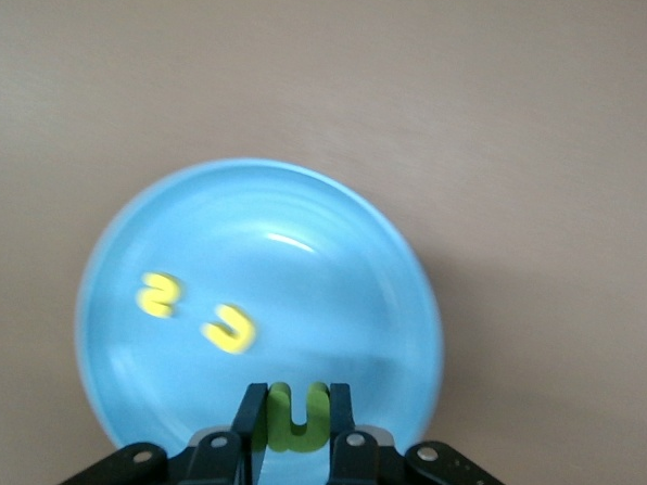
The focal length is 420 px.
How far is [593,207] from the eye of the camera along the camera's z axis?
0.710 ft

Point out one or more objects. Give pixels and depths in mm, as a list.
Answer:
- blue plate [331, 266]: 229 mm

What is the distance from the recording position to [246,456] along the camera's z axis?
124 mm

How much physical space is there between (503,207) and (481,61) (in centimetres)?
7.7

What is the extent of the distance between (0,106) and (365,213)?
0.229 meters

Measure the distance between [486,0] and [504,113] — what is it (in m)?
0.058

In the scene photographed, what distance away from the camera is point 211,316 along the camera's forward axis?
0.238 metres

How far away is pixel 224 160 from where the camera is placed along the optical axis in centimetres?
23.8

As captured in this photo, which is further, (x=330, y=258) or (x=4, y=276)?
(x=4, y=276)

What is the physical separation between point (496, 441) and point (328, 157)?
18.2cm

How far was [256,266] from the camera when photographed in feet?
0.767

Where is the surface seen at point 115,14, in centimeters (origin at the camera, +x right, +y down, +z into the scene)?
(-11.9, -13.0, 24.0)

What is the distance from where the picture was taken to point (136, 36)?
0.784 ft

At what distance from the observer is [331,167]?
0.231 m

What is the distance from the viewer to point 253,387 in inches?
6.11

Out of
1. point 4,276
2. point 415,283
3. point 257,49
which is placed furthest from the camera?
point 4,276

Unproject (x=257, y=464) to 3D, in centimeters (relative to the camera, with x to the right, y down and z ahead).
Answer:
(-2.2, 7.3, 13.7)
